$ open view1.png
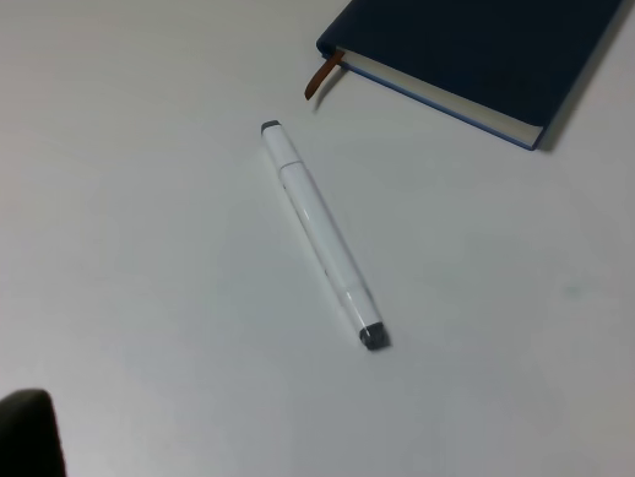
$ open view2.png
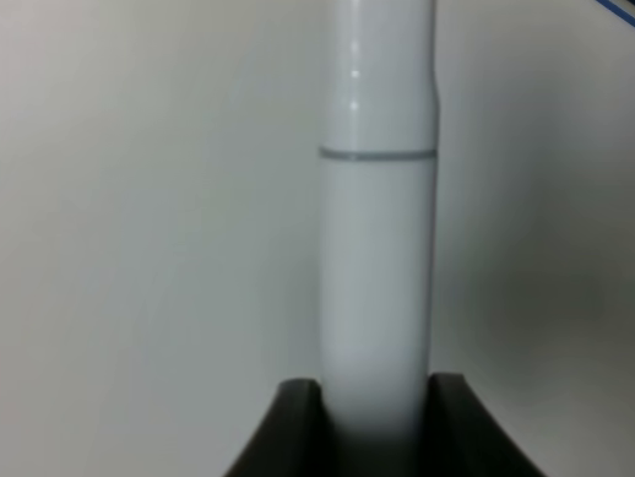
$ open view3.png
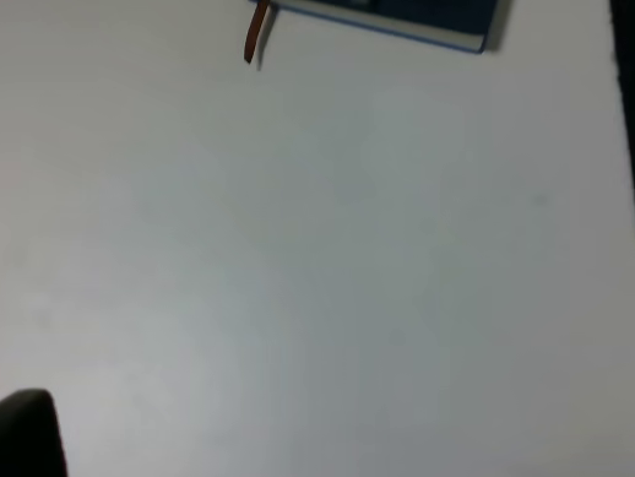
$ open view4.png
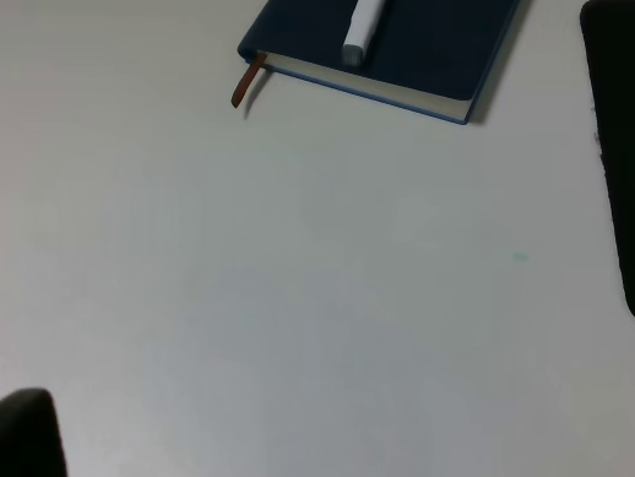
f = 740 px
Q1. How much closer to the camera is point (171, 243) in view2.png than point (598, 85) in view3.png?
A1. 6.2 in

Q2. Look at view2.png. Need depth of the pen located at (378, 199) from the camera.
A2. 4.1 in

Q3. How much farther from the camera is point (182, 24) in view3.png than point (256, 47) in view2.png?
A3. 8.7 in

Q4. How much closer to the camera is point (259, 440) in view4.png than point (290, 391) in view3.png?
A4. 2.4 in

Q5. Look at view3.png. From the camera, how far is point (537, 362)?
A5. 15.8 in

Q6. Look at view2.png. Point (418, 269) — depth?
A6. 4.2 in

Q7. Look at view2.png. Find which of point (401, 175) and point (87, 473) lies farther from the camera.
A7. point (87, 473)

